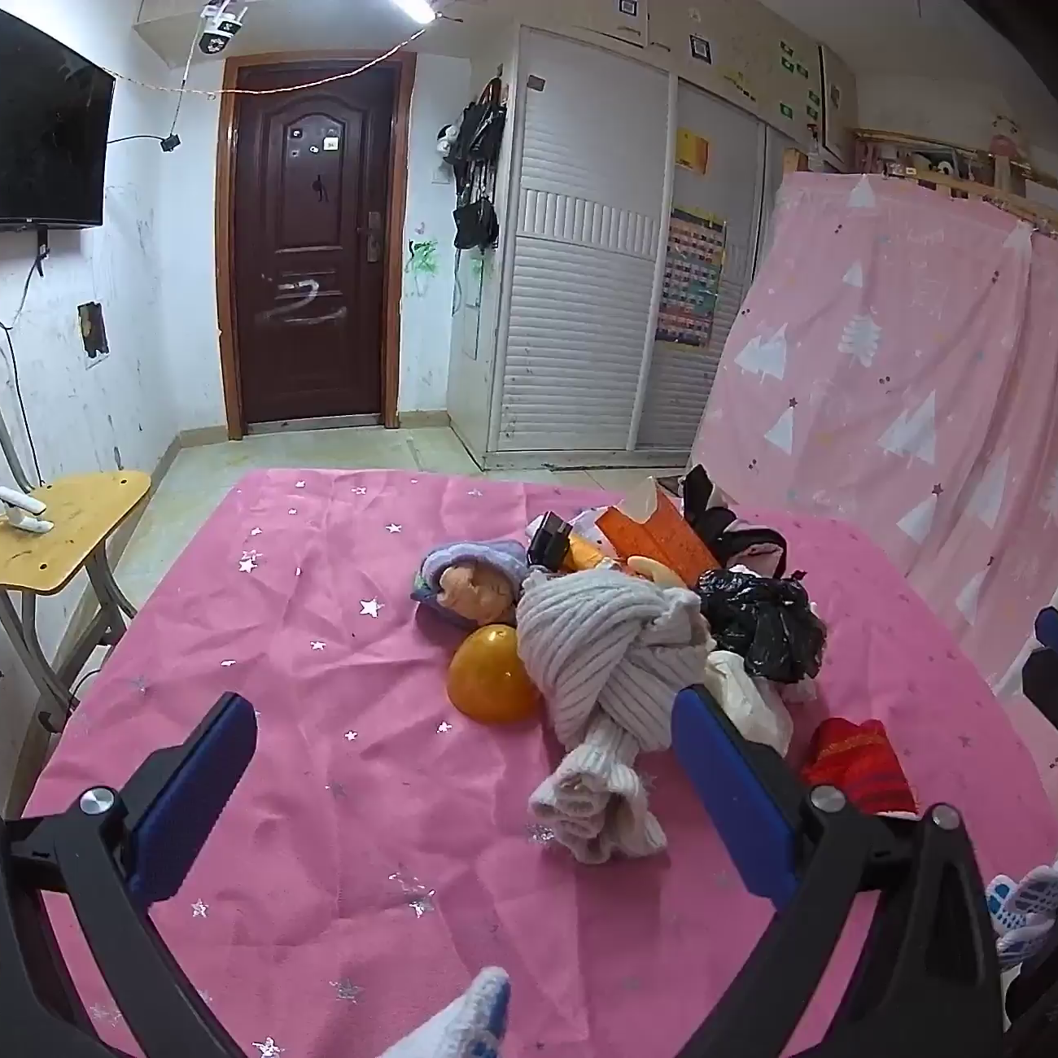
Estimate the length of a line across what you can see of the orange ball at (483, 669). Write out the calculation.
Actual size: about 4.1 cm
Endpoints: (471, 634), (503, 724)
Size in the image = sqrt((503 - 471)^2 + (724 - 634)^2) = 96 px
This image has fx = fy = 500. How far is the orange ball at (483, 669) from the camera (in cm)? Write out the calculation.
Depth = focal length * actual size / size in the image = 500 * 4.1 / 96 = 21.4 cm
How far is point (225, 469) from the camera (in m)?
2.082
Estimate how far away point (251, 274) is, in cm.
199.8
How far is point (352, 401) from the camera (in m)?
2.512
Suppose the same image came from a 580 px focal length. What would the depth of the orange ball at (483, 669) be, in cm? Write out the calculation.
Depth = focal length * actual size / size in the image = 580 * 4.1 / 96 = 24.8 cm
